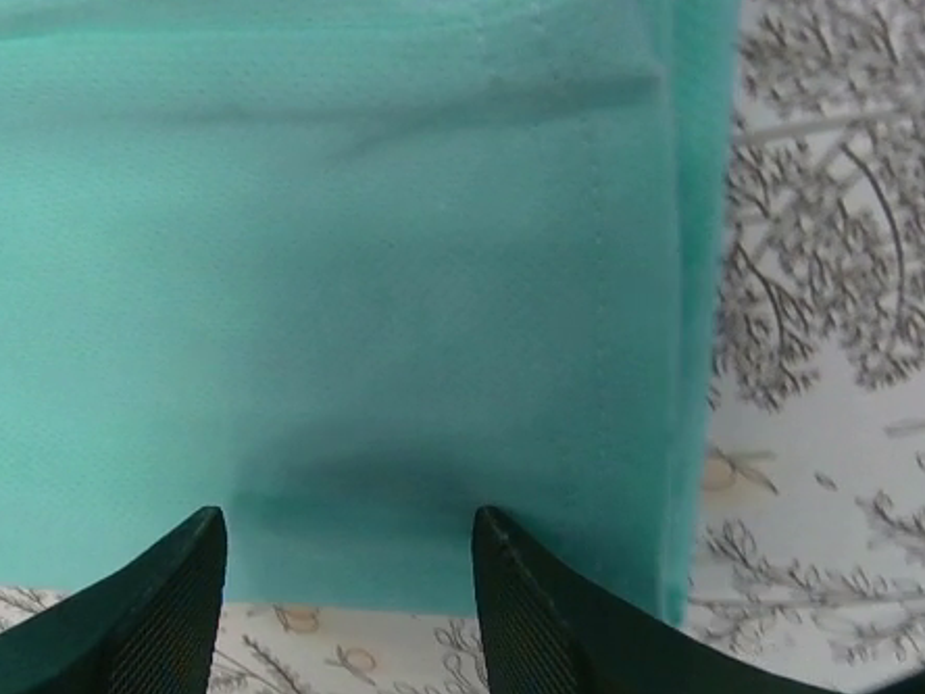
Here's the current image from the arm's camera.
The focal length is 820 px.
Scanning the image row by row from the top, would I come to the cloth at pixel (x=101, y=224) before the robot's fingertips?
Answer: yes
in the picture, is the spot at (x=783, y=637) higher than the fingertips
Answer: no
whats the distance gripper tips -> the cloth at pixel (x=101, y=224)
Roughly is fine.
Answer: 67 millimetres
